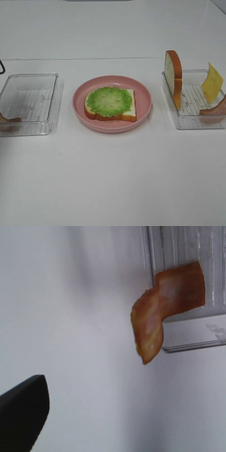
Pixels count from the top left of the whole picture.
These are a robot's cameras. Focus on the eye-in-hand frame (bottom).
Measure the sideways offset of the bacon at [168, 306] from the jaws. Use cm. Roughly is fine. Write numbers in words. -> Three centimetres to the right.
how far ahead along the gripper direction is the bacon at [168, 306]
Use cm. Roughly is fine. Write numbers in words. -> Eleven centimetres.
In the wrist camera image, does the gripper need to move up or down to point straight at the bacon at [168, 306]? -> Up.
